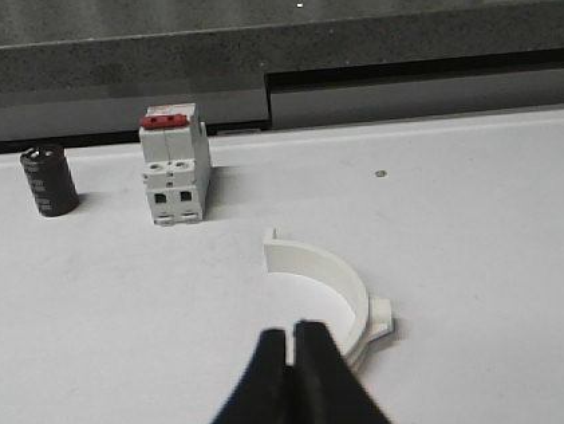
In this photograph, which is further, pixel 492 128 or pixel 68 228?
pixel 492 128

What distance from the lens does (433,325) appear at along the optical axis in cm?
35.7

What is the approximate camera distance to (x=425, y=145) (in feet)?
1.731

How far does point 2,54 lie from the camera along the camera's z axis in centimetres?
53.1

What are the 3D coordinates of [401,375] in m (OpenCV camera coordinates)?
(0.059, 0.081, 0.329)

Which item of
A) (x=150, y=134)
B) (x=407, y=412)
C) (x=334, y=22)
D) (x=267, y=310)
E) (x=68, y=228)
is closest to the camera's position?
(x=407, y=412)

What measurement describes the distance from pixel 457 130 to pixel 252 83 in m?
0.175

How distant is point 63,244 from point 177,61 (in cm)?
17.5

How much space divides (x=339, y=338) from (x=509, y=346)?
0.285 feet

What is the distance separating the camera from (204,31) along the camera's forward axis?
519mm

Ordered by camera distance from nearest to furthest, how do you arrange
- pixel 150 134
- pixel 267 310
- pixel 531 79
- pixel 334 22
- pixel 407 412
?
pixel 407 412, pixel 267 310, pixel 150 134, pixel 334 22, pixel 531 79

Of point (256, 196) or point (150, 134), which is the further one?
point (256, 196)

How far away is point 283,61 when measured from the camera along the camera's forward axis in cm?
53.0

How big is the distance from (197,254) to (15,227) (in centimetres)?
14.6

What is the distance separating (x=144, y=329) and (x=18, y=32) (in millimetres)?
315

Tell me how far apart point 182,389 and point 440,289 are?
0.154 metres

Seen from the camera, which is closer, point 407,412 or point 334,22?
point 407,412

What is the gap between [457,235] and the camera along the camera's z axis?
16.61 inches

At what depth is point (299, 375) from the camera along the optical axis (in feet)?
0.313

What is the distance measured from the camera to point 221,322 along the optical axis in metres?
0.375

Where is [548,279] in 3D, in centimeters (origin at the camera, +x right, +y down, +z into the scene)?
(15.2, 3.8, 37.8)

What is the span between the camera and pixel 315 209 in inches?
18.28

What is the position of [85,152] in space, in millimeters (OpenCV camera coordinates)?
(-170, -52, 573)
